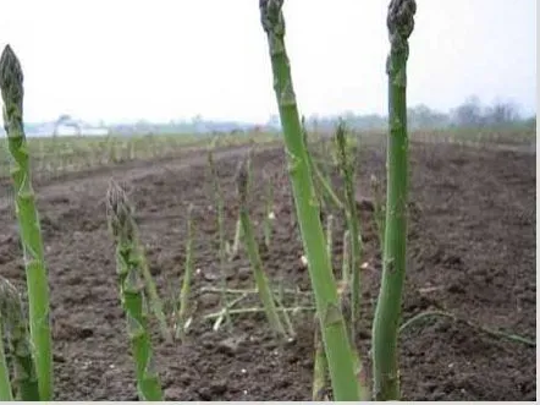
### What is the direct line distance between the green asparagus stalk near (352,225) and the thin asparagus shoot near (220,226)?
Straight line: 0.412 m.

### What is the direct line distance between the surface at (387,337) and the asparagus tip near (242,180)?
Straight line: 0.382 m.

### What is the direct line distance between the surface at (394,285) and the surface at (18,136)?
Straight line: 0.329 m.

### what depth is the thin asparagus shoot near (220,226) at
Roughly 1.496 m.

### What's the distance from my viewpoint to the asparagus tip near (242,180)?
Close to 1.305 m.

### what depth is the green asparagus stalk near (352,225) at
1.099 m or so.

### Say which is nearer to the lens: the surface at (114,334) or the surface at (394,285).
The surface at (394,285) is closer to the camera.

